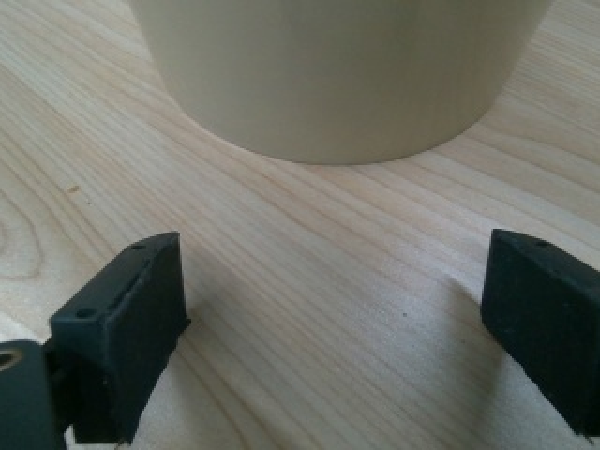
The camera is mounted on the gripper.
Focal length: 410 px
Of pixel <285, 334> and pixel <407, 192>, which is a longer way from the camera?
[a] pixel <285, 334>
[b] pixel <407, 192>
[b] pixel <407, 192>
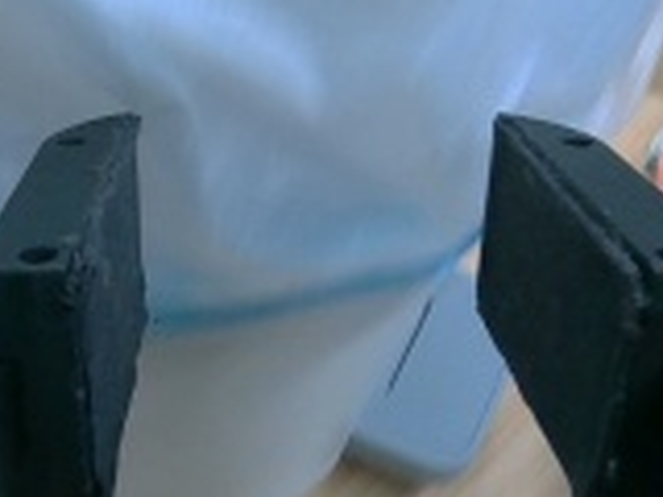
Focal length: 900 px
Of pixel <408, 416> and pixel <80, 407>, which is a longer way from the camera?
[a] pixel <80, 407>
[b] pixel <408, 416>
[b] pixel <408, 416>
